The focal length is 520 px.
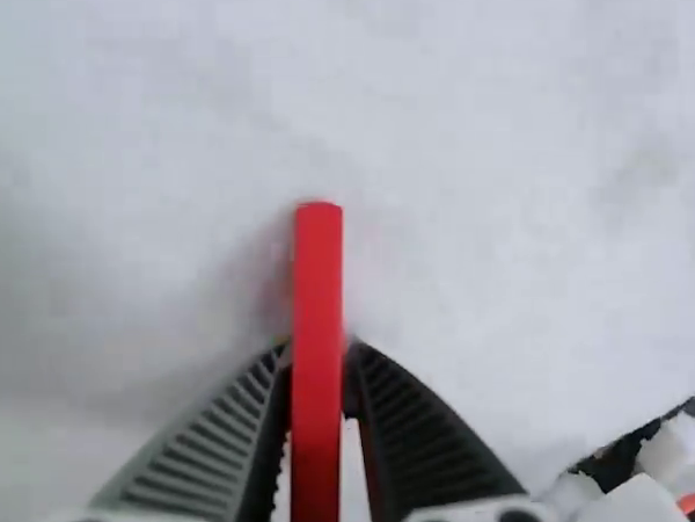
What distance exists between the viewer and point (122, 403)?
12.4 cm

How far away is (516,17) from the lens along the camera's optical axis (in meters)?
0.094

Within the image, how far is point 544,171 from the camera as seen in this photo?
12.2 centimetres

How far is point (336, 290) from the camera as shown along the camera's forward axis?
0.340ft

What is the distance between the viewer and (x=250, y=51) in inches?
3.19

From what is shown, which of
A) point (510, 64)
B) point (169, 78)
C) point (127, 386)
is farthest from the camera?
point (127, 386)

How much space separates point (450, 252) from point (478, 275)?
15 millimetres

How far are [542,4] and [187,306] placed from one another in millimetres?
90

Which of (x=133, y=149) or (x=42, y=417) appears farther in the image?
(x=42, y=417)

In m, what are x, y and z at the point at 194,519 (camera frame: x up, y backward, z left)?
(-0.036, -0.074, 0.022)

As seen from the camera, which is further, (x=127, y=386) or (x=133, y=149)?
(x=127, y=386)

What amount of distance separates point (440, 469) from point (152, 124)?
72 millimetres

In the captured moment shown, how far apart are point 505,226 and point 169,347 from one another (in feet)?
0.278

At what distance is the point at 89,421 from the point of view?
0.124m

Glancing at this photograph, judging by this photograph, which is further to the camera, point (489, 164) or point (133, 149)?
point (489, 164)

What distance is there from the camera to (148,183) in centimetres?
8.9

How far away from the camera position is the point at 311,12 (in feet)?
0.264

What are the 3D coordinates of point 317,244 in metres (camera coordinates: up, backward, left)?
(0.003, -0.104, 0.006)

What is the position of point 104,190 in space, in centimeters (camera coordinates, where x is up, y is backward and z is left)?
(1.2, -8.7, 4.0)

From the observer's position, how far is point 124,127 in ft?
0.268

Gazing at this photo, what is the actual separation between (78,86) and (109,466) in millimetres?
104

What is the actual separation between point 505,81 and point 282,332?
0.242 feet

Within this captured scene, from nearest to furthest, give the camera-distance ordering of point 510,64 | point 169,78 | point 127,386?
point 169,78 → point 510,64 → point 127,386
